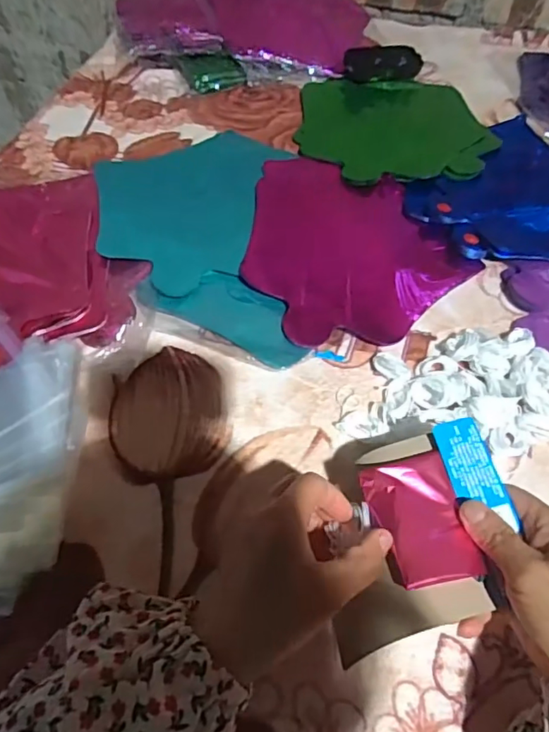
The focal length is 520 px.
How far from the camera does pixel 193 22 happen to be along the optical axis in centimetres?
73.8

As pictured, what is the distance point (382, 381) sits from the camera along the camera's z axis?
445mm

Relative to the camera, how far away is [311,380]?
445 mm

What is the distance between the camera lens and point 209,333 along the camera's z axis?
0.474 m

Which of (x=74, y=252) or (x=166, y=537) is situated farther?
(x=74, y=252)

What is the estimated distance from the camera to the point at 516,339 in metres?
0.460

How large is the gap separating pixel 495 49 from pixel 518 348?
58.7 cm

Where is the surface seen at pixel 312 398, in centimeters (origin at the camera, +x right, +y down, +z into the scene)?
(3.3, 2.7, 43.5)

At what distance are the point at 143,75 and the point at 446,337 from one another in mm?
574

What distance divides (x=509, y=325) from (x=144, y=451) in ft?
1.132

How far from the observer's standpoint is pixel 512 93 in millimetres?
714

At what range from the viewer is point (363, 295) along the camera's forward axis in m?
0.484

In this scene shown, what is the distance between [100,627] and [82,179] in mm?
477

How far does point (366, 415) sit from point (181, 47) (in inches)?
22.95

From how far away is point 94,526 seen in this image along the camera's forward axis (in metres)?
0.371

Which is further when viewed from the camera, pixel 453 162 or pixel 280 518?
pixel 453 162

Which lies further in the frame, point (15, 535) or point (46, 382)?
point (46, 382)

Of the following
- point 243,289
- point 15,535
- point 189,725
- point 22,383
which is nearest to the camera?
point 189,725

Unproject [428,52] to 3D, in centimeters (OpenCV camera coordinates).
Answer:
(23.4, -47.6, 78.5)

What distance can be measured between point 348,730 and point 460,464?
0.573 ft

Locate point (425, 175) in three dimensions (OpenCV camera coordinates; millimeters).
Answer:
(172, -217, 588)

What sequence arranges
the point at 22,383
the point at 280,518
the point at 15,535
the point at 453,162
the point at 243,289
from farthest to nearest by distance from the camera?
the point at 453,162 → the point at 243,289 → the point at 22,383 → the point at 15,535 → the point at 280,518

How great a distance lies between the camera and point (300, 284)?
481mm
